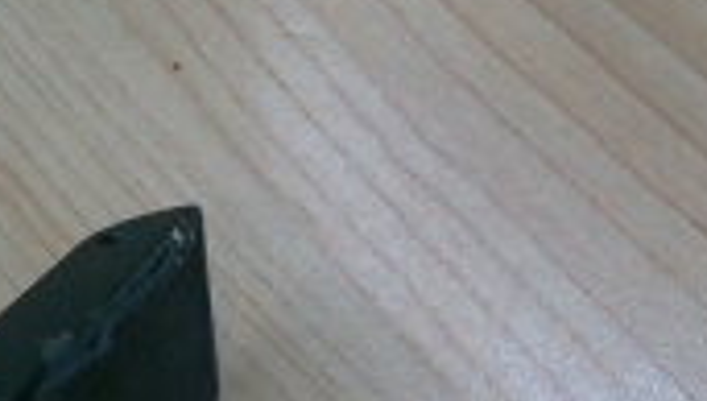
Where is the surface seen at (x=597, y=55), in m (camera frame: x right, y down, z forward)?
(0.034, -0.020, 0.121)

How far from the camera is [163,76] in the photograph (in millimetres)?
129

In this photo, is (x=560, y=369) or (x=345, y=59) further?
(x=345, y=59)

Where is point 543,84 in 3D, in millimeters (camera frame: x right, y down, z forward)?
(26, -16, 120)

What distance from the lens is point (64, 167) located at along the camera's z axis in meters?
0.124

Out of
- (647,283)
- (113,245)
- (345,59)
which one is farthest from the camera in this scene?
(345,59)

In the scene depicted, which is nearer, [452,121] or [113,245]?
[113,245]

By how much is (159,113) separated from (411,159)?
3.5 centimetres

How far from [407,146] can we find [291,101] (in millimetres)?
18

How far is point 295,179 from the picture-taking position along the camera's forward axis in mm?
118

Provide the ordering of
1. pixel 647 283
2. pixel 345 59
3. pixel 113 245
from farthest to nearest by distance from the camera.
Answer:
1. pixel 345 59
2. pixel 647 283
3. pixel 113 245

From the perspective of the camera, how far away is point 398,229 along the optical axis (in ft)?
0.369

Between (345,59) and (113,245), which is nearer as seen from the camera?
(113,245)

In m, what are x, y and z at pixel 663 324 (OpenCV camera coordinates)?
(0.037, 0.015, 0.102)

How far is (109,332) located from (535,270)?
0.054 metres

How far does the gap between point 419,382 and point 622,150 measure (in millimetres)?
40

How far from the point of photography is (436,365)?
0.103 metres

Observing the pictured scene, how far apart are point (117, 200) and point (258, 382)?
32 millimetres

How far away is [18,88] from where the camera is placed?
13.1 cm

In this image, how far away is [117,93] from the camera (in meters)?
0.129

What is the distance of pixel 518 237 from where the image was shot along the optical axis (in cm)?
11.0

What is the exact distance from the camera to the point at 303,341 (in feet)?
0.352

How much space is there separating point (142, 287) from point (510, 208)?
0.052m
